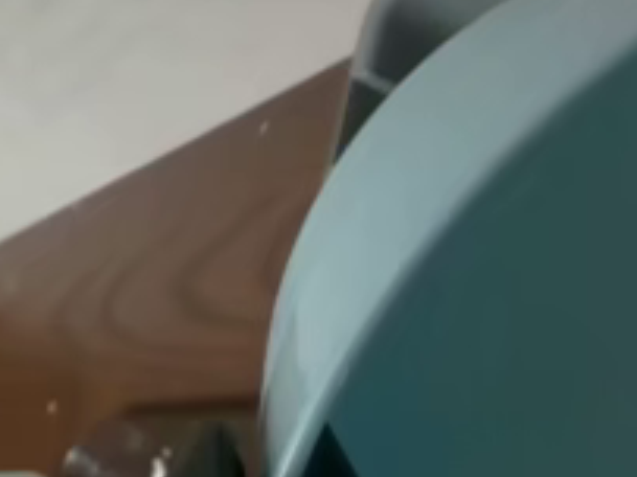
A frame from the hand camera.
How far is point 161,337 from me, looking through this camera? 603 millimeters
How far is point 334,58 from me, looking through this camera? 527 millimeters
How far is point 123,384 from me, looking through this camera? 622 millimeters
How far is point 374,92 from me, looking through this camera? 308 millimeters
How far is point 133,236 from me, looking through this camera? 688 millimeters
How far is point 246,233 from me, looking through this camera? 556 millimeters
